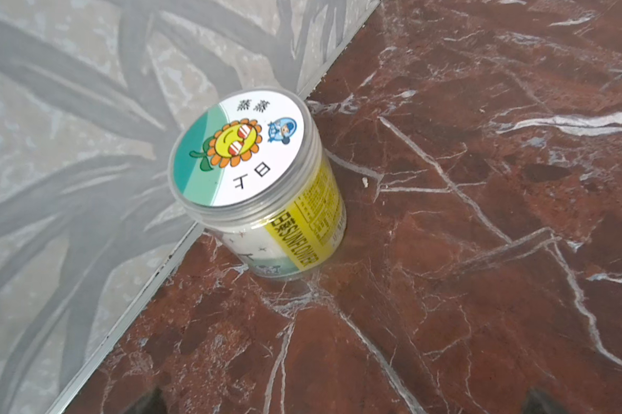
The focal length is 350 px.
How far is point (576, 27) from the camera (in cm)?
29.8
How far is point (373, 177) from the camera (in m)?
0.267
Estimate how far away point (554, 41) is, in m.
0.296
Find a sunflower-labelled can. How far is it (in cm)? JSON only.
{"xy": [251, 177], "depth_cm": 17.5}
